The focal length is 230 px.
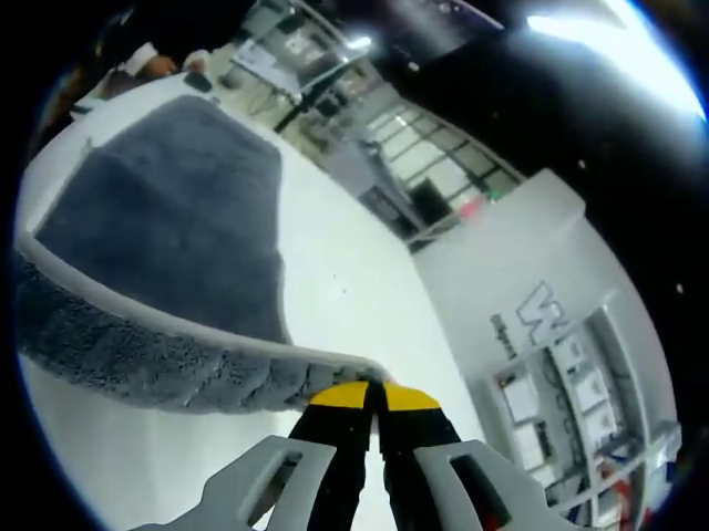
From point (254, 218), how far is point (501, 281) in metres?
2.51

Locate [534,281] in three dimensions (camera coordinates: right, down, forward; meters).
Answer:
(1.728, 0.059, 2.037)

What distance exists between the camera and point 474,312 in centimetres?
234.3

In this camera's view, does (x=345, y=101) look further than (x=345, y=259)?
Yes

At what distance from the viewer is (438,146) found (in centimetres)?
415.2

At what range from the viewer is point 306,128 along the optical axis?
3530mm

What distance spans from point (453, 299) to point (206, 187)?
2.58 m

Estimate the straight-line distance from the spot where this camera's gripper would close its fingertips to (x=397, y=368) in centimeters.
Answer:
33.6

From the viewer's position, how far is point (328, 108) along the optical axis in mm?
3967

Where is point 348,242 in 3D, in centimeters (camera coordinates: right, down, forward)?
(-5.4, -8.3, 58.2)

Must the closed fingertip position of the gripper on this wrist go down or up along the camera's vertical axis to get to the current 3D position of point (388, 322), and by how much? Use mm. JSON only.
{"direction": "down", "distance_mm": 49}

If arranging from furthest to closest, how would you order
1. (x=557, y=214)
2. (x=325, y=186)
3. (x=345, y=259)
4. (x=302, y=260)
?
(x=557, y=214)
(x=325, y=186)
(x=345, y=259)
(x=302, y=260)

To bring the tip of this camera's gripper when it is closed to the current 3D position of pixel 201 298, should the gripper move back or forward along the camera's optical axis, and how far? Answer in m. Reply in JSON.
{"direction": "forward", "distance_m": 0.066}

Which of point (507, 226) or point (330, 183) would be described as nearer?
point (330, 183)

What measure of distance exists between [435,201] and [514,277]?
1.86m

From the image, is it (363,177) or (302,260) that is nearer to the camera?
(302,260)

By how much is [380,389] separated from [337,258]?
1.315ft

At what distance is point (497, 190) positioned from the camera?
317.2 centimetres

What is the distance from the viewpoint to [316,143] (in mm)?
3514

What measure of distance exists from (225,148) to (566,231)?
9.551 ft

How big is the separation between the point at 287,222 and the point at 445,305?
7.920ft

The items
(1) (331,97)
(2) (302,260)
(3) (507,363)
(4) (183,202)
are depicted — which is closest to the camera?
(4) (183,202)

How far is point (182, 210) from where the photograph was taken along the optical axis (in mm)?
212

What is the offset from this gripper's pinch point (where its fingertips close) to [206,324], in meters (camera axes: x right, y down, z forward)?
(-0.170, -0.008, 0.058)

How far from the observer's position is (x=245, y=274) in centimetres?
26.3

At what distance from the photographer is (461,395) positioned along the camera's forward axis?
2.120 ft

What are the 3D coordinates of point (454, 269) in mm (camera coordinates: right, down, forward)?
(987, -76, 2618)
